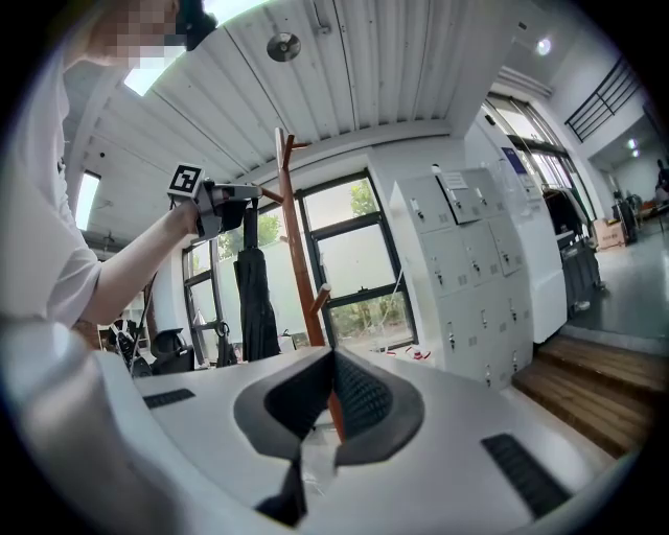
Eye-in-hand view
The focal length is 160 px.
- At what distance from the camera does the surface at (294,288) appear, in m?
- 1.93 m
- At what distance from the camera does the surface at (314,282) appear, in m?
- 1.86 m
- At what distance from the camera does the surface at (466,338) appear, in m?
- 0.86 m
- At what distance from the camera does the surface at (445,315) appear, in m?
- 0.91 m
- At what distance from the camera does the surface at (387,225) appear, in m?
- 1.73 m
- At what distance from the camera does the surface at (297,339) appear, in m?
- 1.90 m
